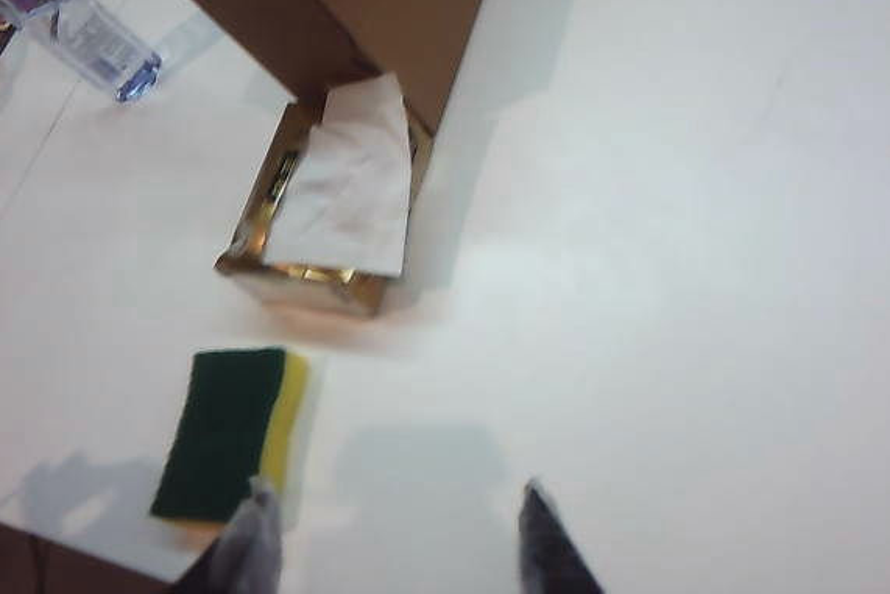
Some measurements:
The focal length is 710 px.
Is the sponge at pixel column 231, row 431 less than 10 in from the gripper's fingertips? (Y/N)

N

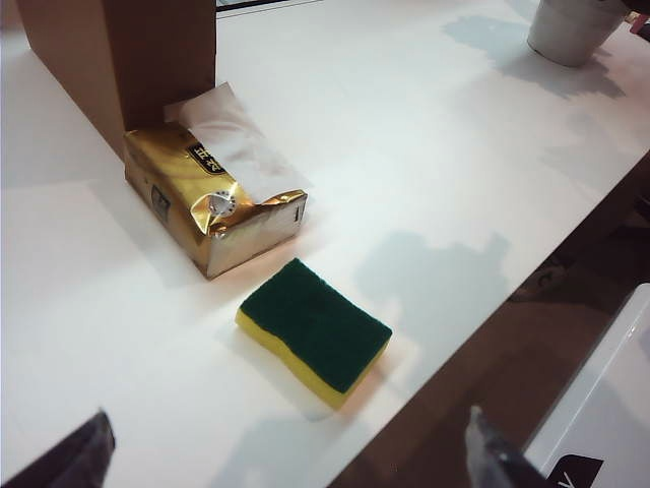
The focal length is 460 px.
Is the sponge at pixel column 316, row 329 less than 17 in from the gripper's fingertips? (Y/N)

Y

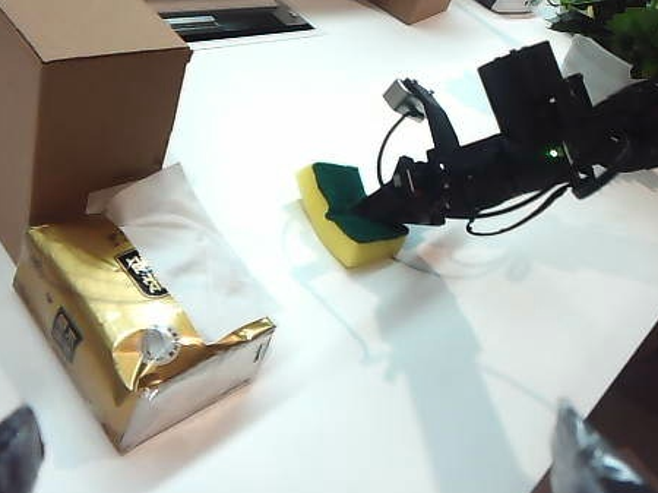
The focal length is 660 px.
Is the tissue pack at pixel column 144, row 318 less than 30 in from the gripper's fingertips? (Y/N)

Y

